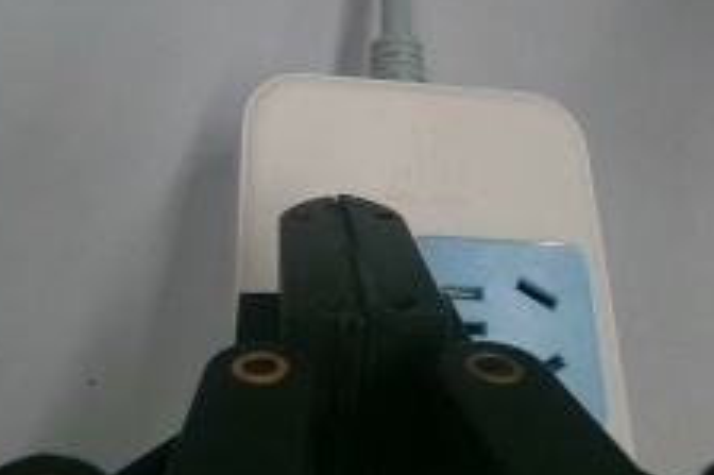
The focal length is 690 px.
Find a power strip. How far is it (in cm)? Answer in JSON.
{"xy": [466, 154], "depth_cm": 13.6}
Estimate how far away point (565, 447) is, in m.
0.057
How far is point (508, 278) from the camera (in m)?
0.127
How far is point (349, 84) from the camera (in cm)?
13.8
